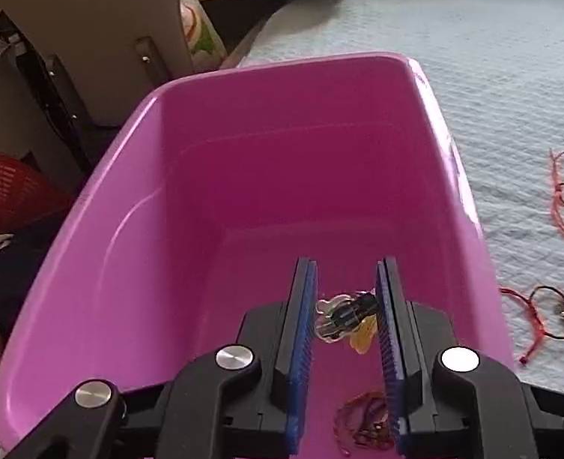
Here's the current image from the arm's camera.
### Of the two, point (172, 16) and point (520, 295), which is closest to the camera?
point (520, 295)

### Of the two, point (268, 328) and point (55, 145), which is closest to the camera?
point (268, 328)

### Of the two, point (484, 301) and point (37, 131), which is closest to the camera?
point (484, 301)

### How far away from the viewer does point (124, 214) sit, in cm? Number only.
34.7

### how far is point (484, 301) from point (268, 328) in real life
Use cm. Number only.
12.8

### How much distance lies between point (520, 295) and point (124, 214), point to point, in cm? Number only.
35.1

